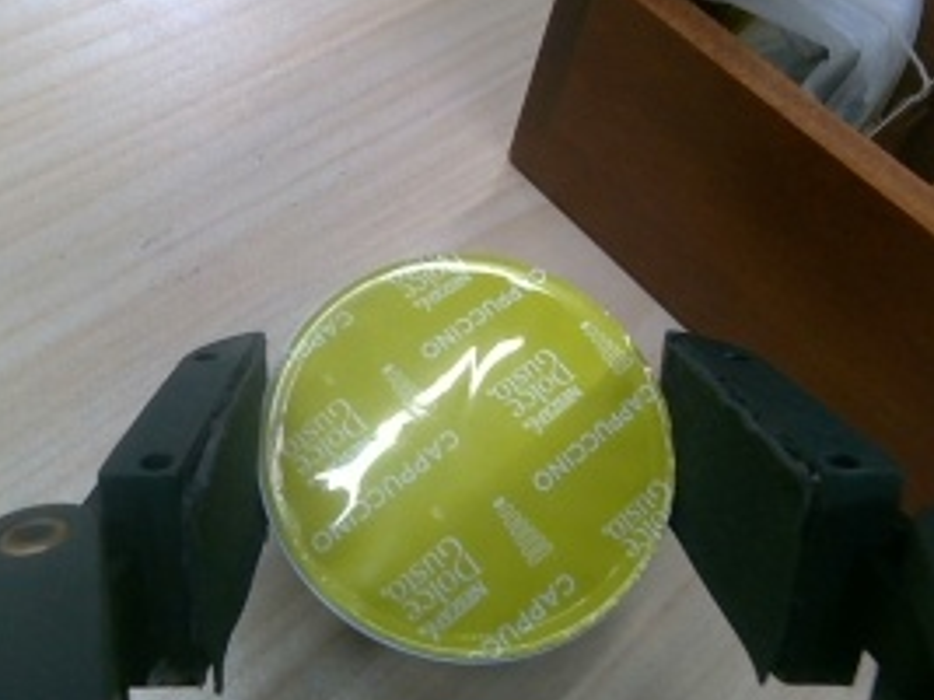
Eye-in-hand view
Does the yellow-lidded coffee capsule measure less than 7 cm from side to side? Return a boolean. -> True
